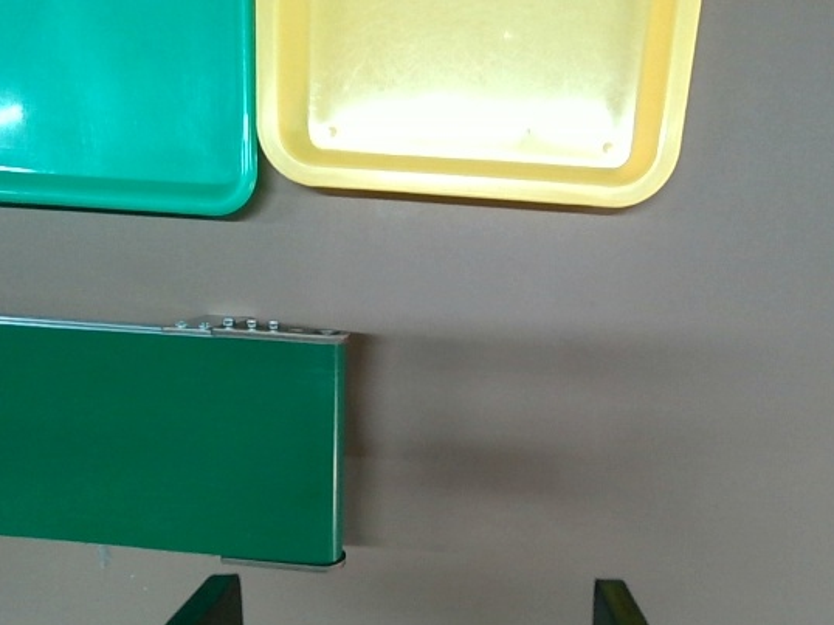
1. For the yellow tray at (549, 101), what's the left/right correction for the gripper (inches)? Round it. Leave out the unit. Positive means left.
-3
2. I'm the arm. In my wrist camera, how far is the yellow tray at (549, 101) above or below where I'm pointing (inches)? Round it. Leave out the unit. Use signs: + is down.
-8
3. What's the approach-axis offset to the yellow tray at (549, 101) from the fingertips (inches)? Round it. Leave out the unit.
10
